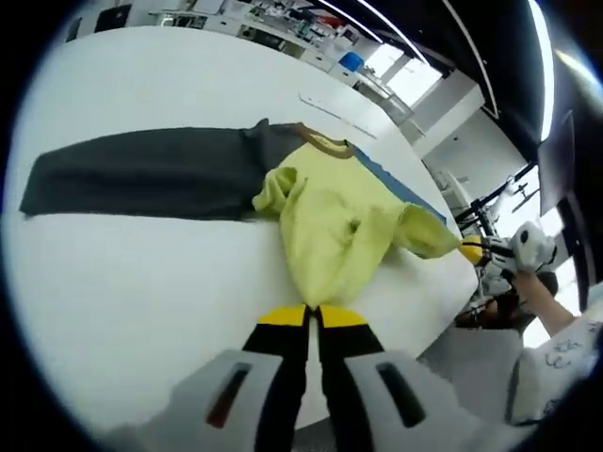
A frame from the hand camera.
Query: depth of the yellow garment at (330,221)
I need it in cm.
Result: 17.9
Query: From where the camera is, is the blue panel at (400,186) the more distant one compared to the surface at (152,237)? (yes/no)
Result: yes
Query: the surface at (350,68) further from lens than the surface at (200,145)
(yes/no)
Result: yes
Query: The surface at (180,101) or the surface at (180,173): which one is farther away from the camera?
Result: surface at (180,101)
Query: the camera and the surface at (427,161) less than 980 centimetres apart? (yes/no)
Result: yes
